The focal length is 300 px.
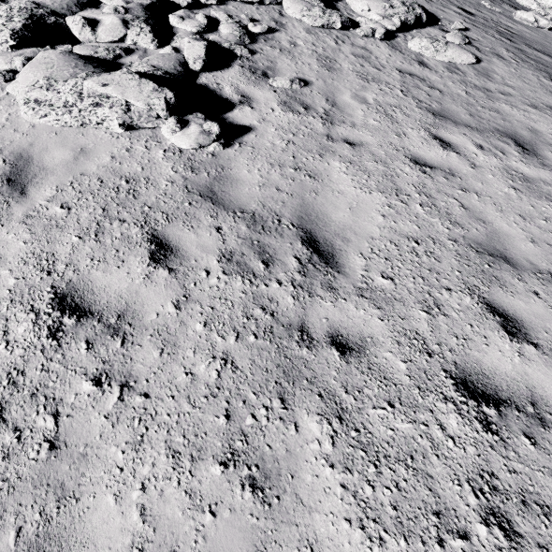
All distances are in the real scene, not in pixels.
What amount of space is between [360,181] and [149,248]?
342 cm

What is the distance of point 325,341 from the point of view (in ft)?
10.3

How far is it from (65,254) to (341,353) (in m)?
3.25

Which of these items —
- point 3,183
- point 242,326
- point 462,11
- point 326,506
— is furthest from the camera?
point 462,11

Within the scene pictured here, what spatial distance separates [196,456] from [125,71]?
6050 millimetres

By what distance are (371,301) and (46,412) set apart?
10.7 feet

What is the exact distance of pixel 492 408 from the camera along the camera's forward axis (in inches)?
110

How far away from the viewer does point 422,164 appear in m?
5.45

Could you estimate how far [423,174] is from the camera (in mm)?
5232

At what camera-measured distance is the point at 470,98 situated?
7.51 metres

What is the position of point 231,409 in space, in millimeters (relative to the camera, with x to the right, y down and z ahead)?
(-387, 1169, 2649)

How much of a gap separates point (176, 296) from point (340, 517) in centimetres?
245

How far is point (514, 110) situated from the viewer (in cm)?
735

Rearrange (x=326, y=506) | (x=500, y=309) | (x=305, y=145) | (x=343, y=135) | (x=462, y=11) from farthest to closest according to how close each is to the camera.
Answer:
(x=462, y=11) > (x=343, y=135) > (x=305, y=145) > (x=500, y=309) > (x=326, y=506)

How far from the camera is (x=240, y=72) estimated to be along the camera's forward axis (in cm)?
661

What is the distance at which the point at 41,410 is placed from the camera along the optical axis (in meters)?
2.53

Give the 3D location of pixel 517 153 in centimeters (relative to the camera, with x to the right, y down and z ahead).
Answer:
(502, -254, 609)

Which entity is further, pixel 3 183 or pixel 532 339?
pixel 3 183

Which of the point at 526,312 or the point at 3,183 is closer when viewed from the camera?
the point at 526,312

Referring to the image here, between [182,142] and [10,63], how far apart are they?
12.7ft

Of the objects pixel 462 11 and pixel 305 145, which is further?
pixel 462 11

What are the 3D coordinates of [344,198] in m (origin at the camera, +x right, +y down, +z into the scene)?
(1.07, -1.19, 4.59)

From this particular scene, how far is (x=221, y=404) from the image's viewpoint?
266cm
